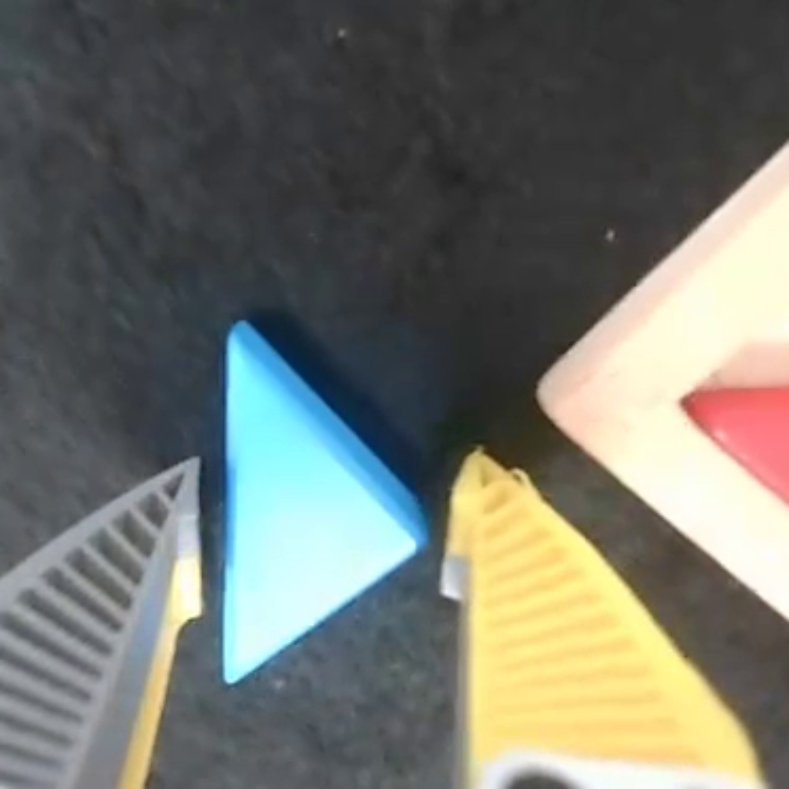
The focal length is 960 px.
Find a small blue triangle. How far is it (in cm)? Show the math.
Location: (312, 505)
Opposite edges: (226, 502), (419, 504)
Apparent size = √((419 - 226)² + (504 - 502)²) = 193 px
Physical size ≈ 2.1 cm
Distance from the camera = focal length × physical size / apparent size = 960 × 2.1 / 193 = 10.4 cm
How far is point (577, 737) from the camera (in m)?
0.080
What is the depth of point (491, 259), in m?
0.100
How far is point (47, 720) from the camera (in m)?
0.083
